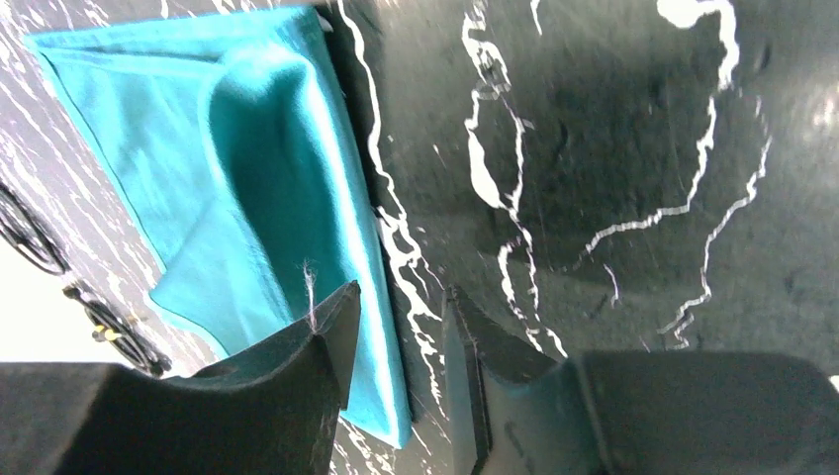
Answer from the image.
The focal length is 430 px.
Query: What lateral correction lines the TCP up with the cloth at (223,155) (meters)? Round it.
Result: Estimate: 0.07m left.
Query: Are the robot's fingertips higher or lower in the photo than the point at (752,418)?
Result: The robot's fingertips are higher in the photo.
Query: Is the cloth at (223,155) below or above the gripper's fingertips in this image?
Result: The cloth at (223,155) appears above the gripper's fingertips in the image.
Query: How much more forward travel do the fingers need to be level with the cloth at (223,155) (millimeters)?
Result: Close to 50mm.
